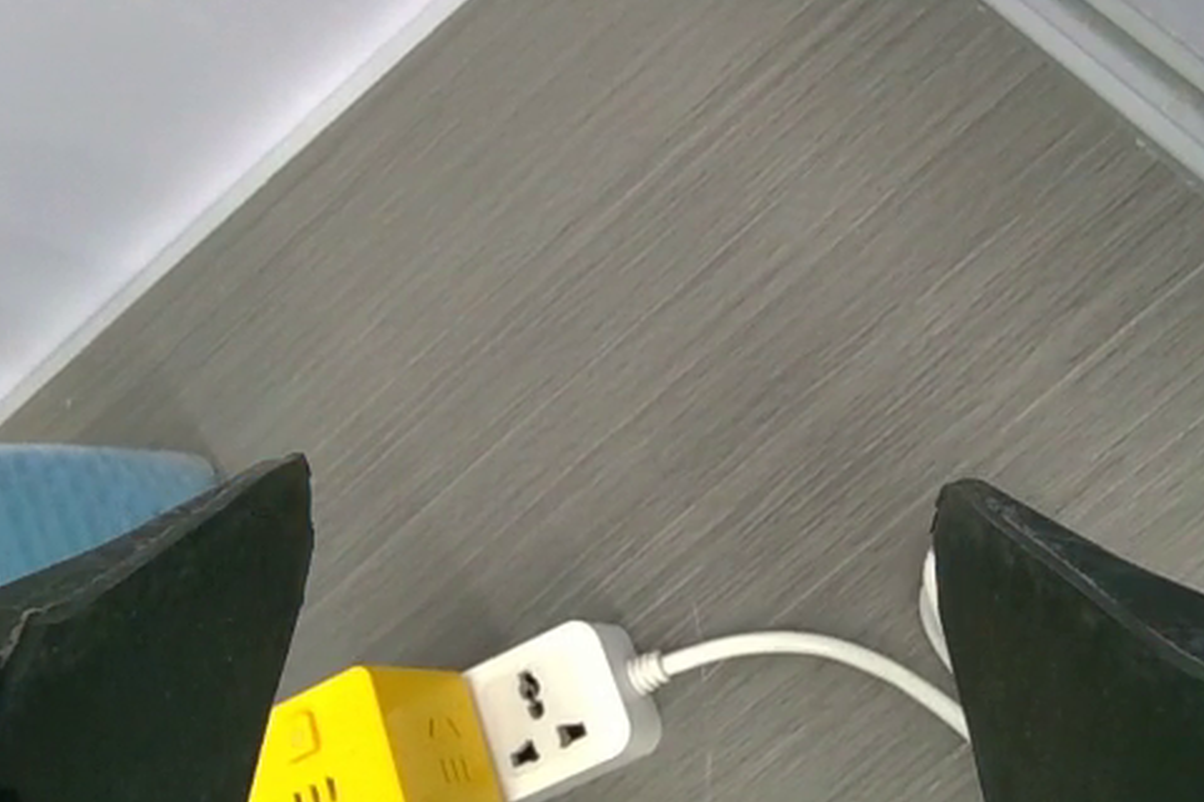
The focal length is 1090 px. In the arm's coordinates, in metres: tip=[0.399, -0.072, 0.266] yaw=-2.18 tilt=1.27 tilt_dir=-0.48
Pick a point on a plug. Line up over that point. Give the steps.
Plug: pixel (569, 720)
Going straight down, the gripper lands at: (914, 667)
Gap right in the image ~ -0.115 m
Gap up in the image ~ -0.015 m
Image right, in the arm's axes = (cos(yaw), sin(yaw)) = (cos(-2.18), sin(-2.18)) = (-0.572, -0.820)
Image up, in the arm's axes = (-sin(yaw), cos(yaw)) = (0.820, -0.572)
Move = gap right * image right + gap up * image up = -0.115 * (-0.572, -0.820) + (-0.015) * (0.820, -0.572) = (0.053, 0.103) m
New position = tip + move = (0.399, -0.072) + (0.053, 0.103) = (0.452, 0.031) m
Length of the move = sqrt(0.053**2 + 0.103**2) = 0.116 m
Lined up before the move (within 0.02 m)? 0.116 >= 0.02, so no
